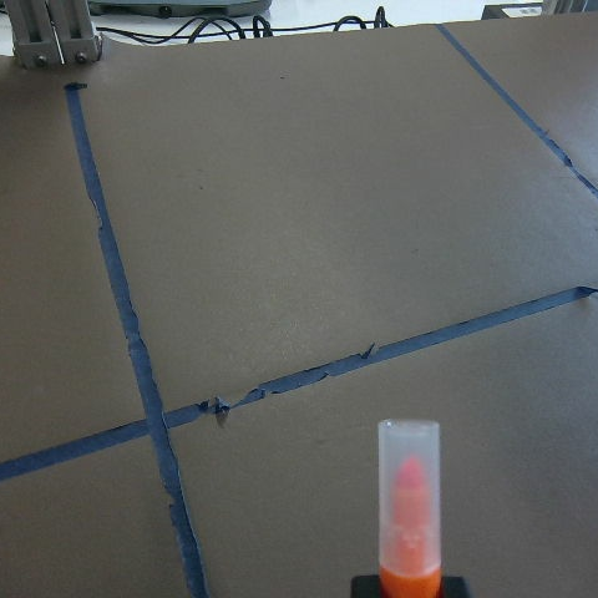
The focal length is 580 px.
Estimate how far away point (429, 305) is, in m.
0.40
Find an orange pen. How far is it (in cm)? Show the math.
Position in the image: (410, 551)
Opposite edges: (380, 508), (439, 508)
Span in the image = 439 − 380 = 59 px
True span ≈ 1.5 cm
Depth = focal length × true span / span in the image = 580 × 1.5 / 59 = 14.7 cm
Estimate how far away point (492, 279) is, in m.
0.43
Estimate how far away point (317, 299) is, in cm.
39.1
